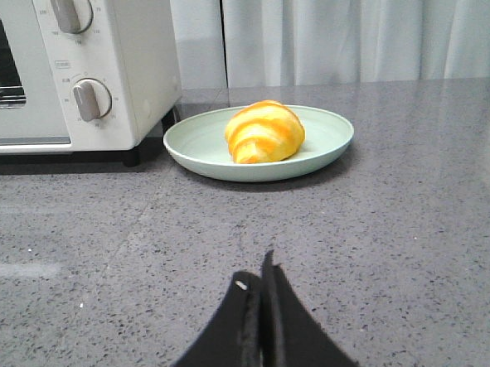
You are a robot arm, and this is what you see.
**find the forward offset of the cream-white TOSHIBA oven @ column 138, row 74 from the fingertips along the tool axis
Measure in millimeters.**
Approx. 317 mm

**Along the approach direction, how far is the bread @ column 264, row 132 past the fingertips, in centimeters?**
Approx. 28.8 cm

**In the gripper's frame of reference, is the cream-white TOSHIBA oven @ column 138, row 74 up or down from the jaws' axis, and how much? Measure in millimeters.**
35 mm up

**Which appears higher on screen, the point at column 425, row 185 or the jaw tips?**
The point at column 425, row 185

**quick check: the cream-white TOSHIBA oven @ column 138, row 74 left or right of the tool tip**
Left

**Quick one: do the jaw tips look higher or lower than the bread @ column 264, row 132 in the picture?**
Lower

